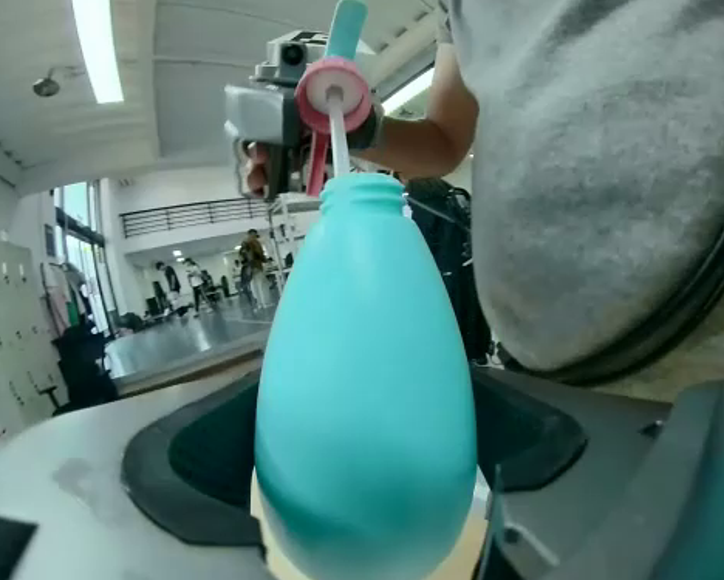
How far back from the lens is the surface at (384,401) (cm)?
8.8
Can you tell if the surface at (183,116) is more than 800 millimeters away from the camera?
yes
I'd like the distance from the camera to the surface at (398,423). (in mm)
88
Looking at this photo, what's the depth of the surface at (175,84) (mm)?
1264
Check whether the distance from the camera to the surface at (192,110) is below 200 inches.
yes
